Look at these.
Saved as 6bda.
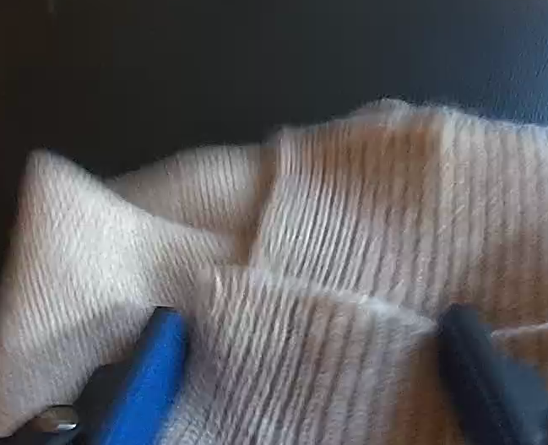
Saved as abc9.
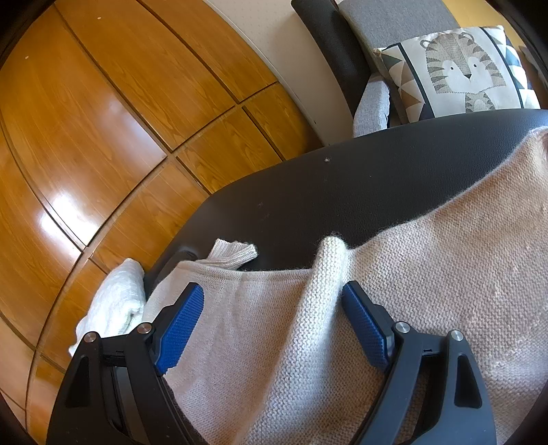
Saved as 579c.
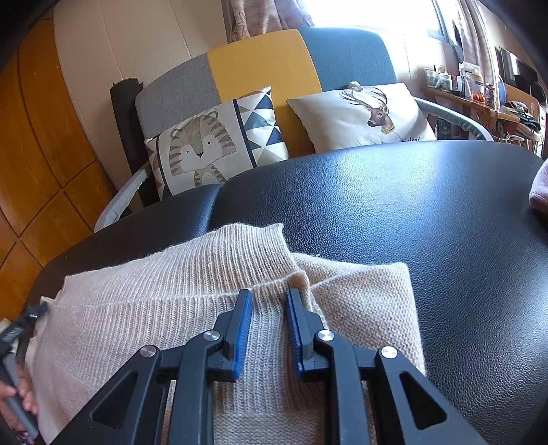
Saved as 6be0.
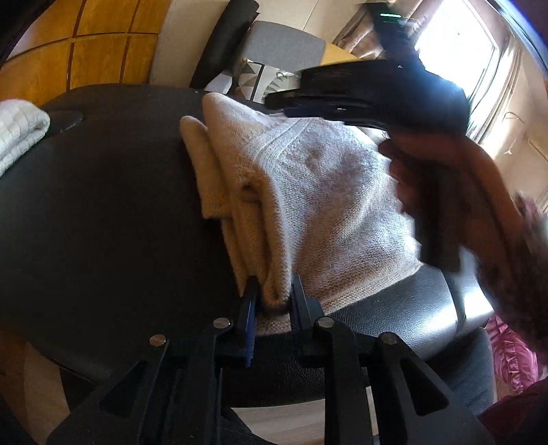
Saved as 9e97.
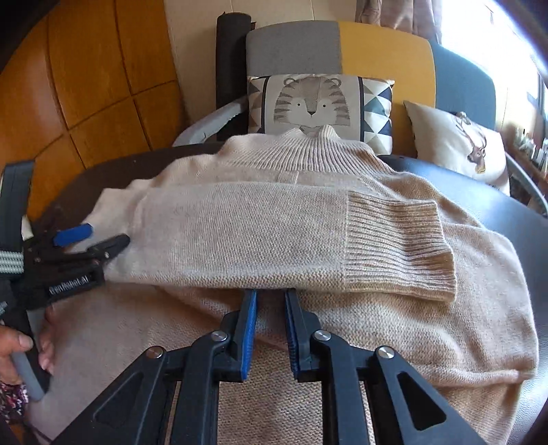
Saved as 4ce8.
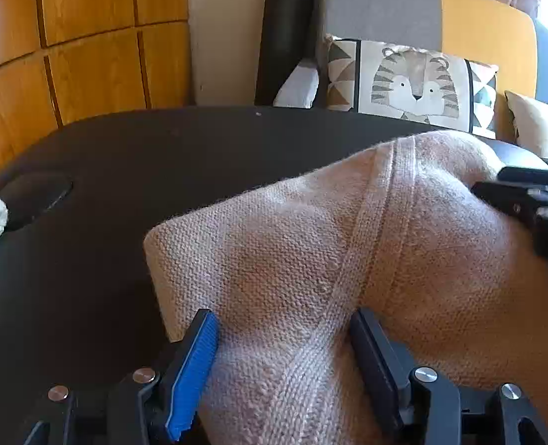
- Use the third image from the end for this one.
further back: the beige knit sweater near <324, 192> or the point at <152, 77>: The point at <152, 77>
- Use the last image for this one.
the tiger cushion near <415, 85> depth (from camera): 673 mm
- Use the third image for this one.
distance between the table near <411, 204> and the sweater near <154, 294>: 240 mm
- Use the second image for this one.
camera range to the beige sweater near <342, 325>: 98 mm
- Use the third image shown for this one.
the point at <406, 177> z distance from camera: 208 mm
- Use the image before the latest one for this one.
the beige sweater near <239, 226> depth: 155 mm
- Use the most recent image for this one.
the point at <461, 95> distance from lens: 650 mm
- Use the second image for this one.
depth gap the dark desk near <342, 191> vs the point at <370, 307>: 112 mm
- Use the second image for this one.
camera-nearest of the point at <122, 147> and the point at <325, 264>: The point at <325, 264>
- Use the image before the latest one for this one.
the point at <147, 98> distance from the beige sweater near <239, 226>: 1083 mm
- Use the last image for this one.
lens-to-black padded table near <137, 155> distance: 307 mm
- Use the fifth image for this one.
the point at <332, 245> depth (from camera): 131 mm
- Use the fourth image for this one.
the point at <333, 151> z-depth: 217 mm
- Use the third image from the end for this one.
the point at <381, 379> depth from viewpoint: 50 mm
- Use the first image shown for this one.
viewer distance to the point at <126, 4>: 250 mm
